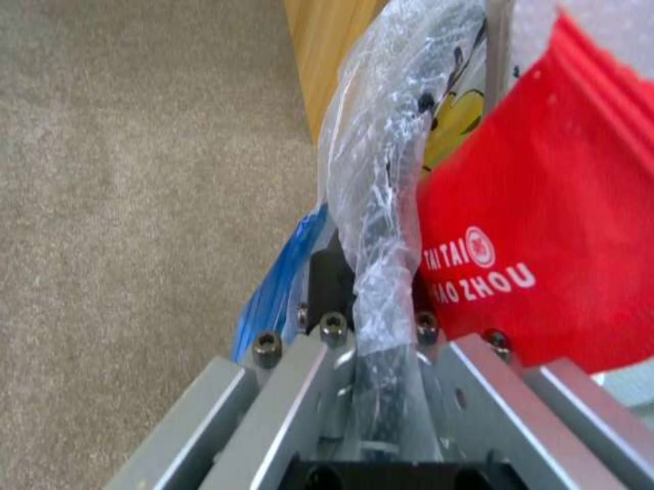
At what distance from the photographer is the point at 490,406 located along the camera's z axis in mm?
73

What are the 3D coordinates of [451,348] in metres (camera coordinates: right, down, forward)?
(0.032, 0.020, 0.087)

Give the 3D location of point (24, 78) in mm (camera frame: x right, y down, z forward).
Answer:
(-455, -189, 500)

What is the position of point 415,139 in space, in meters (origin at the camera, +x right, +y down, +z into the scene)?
(0.028, -0.026, 0.107)

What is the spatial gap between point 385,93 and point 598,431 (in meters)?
0.089

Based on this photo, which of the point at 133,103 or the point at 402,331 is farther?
the point at 133,103

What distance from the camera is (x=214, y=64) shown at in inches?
25.32

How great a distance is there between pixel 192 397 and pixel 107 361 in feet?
1.372

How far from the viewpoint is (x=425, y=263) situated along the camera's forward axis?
0.372 ft

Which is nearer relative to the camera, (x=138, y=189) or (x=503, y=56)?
(x=503, y=56)

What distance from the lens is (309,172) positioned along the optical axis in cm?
63.1

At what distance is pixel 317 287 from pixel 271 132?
0.555 meters

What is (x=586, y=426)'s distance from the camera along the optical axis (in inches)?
2.71

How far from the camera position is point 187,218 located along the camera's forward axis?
513mm

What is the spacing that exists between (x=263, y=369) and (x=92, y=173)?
51.7 cm

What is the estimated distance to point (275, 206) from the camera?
1.901 feet

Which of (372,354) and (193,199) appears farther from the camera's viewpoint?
(193,199)

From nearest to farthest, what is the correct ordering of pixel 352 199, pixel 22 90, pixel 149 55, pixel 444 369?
pixel 444 369
pixel 352 199
pixel 22 90
pixel 149 55

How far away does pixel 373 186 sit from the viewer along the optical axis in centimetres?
10.9

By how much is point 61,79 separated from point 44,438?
15.79 inches

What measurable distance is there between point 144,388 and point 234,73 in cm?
45.7

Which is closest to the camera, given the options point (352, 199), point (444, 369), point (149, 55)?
point (444, 369)

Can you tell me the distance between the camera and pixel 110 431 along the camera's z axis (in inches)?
15.21
